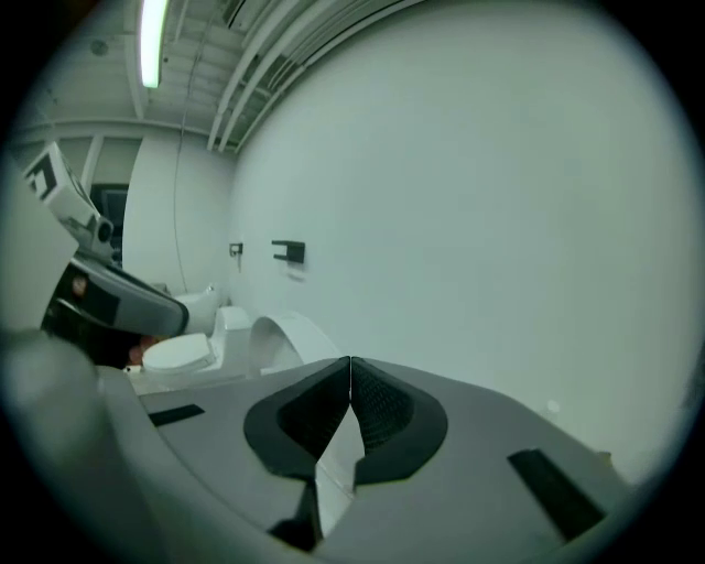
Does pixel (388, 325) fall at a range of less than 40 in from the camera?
yes
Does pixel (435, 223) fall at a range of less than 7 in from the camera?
no
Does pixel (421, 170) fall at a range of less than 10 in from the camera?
no
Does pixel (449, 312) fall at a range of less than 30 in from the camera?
yes
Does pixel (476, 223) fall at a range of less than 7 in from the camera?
no
